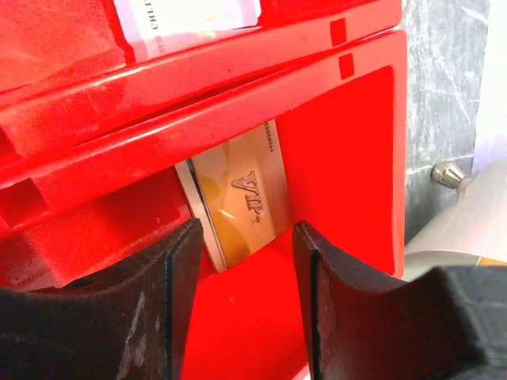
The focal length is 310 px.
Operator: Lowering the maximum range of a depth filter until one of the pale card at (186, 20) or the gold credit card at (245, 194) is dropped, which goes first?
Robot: the gold credit card
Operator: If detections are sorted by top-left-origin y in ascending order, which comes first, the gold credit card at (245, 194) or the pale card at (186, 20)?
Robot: the pale card
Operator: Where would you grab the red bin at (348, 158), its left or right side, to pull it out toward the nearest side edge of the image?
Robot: right
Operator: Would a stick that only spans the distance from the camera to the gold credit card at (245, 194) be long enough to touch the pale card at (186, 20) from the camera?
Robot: yes
